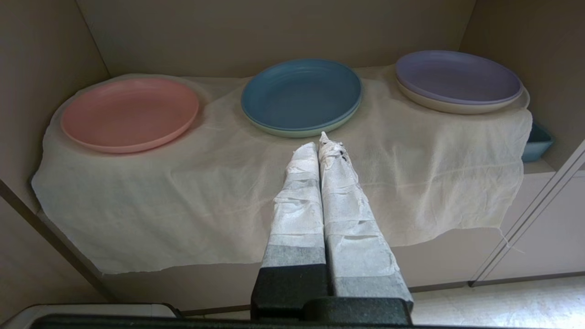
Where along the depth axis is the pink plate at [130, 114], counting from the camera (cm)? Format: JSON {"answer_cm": 48.8}
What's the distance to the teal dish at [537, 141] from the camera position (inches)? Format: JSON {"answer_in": 18.1}
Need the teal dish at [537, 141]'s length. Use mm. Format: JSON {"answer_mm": 57}
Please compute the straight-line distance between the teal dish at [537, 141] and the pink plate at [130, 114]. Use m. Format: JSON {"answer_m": 0.657}
